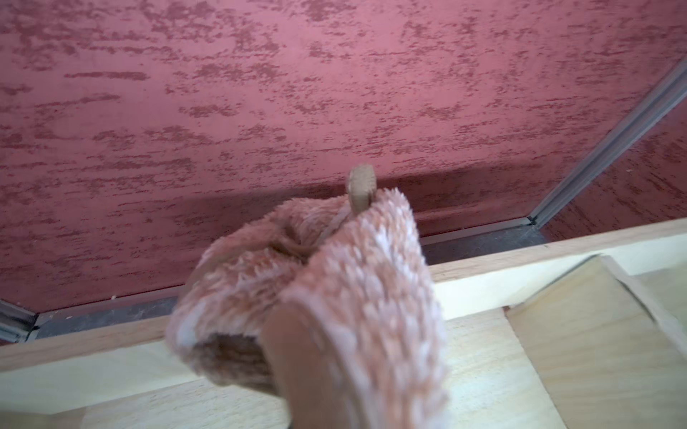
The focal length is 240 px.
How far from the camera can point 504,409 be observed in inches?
7.92

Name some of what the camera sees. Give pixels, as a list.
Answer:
- cloth [334,289]

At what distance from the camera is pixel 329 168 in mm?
383

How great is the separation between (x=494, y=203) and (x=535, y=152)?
15.0 centimetres

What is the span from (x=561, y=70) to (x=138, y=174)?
610mm

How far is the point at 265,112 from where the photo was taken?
0.952 ft

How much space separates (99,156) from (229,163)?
13.8 cm

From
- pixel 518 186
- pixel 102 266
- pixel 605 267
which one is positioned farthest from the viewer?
pixel 518 186

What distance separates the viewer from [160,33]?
0.21m

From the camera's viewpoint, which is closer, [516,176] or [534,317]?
[534,317]

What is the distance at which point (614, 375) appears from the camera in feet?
0.53

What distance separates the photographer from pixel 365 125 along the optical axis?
1.116 feet

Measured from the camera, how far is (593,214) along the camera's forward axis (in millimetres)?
587

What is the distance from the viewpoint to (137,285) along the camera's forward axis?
48.2 centimetres

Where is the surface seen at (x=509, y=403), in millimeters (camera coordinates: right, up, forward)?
(143, -152, 204)

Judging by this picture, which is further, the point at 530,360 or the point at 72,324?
the point at 72,324

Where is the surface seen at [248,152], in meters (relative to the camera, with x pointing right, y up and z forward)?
(-0.125, 0.076, 0.324)

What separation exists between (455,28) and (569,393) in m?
0.35
